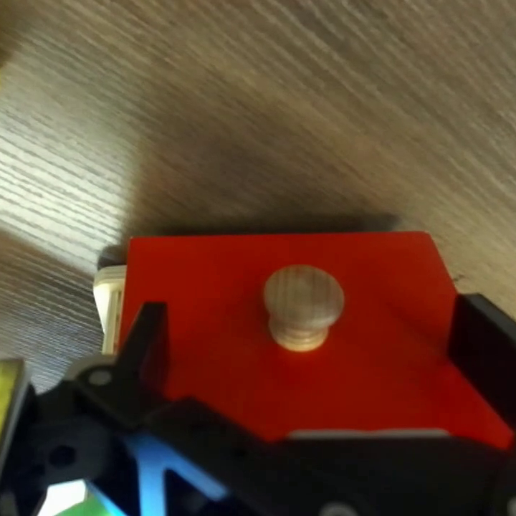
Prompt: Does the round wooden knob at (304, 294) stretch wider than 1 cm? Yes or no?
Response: Yes

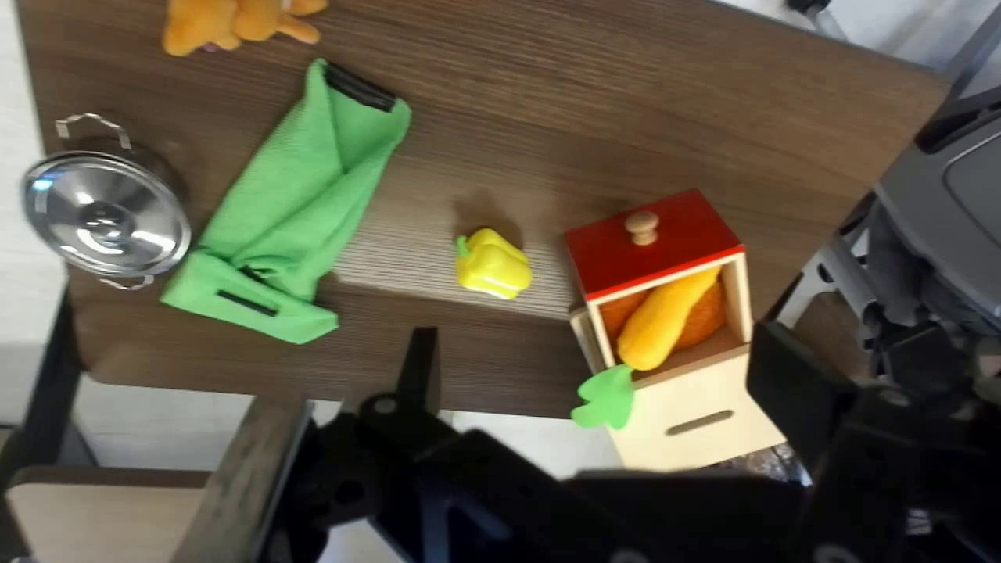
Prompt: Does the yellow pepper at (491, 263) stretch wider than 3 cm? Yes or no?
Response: Yes

